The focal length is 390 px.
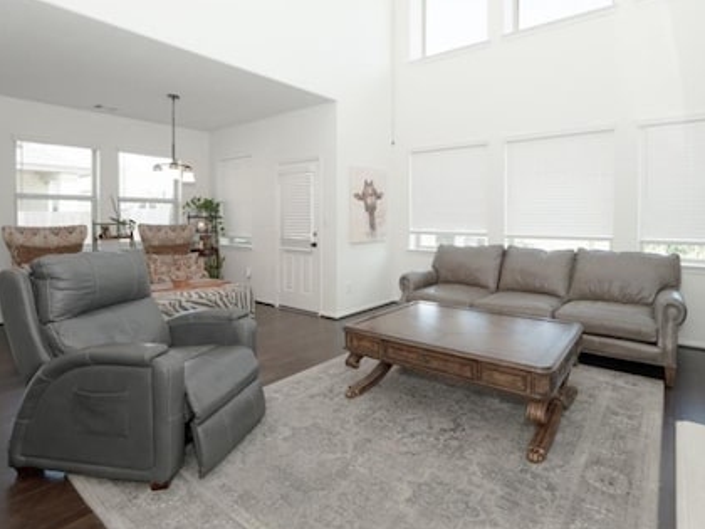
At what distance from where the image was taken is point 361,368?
3.39 meters

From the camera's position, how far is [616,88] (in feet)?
12.0

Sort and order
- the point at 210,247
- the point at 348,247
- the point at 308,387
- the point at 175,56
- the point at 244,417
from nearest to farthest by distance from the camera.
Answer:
the point at 244,417 < the point at 308,387 < the point at 175,56 < the point at 348,247 < the point at 210,247

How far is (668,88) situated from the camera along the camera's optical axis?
3.37m

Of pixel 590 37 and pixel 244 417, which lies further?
pixel 590 37

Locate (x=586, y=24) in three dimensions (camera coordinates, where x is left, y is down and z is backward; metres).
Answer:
(-2.60, -2.65, -3.82)

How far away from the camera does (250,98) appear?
191 inches

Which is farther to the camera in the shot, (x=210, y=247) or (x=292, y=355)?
(x=210, y=247)

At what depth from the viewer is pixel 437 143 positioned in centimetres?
511

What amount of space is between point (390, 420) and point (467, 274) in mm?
2293

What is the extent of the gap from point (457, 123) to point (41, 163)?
5.48 metres

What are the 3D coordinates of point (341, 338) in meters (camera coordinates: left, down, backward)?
(0.07, 0.76, -4.27)

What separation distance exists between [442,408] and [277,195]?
159 inches

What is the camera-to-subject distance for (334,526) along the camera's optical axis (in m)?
1.73

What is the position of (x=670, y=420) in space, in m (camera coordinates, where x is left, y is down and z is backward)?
(-2.02, 0.98, -2.32)

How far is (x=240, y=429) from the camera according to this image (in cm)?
233

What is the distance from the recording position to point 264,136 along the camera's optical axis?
5890mm

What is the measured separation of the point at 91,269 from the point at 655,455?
329cm

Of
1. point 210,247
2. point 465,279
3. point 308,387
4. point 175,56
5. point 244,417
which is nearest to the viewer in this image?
point 244,417

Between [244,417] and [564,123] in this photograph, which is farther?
[564,123]

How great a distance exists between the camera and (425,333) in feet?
8.72

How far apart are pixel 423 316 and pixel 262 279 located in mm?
3610

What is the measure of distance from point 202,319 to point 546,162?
12.8 feet
